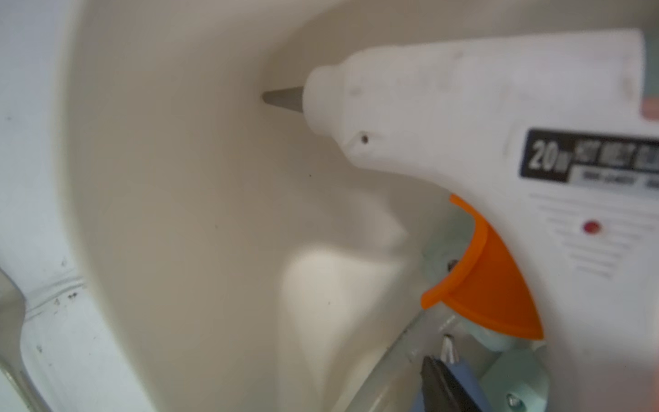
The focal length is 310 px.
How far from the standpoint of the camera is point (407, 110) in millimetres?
65

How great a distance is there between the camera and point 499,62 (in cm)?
5.8

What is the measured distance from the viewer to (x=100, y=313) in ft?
0.457

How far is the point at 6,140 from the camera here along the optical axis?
121 millimetres

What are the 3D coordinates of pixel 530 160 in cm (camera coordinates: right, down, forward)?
(3.7, -0.8, 5.6)

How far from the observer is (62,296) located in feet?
0.453

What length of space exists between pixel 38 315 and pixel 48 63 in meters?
0.104

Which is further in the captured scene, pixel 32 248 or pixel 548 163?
pixel 32 248

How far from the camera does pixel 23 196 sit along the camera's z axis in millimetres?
127

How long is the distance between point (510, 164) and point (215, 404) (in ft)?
0.276

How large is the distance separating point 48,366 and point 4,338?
0.023m

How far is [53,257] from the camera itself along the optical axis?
0.133 m

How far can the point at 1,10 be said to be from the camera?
10.9 centimetres

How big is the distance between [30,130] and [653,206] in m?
0.186

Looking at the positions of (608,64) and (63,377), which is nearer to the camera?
(608,64)

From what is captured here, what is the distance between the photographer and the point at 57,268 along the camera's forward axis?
135 millimetres

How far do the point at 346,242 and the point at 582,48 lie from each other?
0.303ft

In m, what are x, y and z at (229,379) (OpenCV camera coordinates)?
(-0.048, 0.077, 0.148)

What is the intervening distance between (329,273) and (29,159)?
12.9 centimetres

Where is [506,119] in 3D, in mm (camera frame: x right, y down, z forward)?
(33, -15, 58)

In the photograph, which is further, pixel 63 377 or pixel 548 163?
pixel 63 377
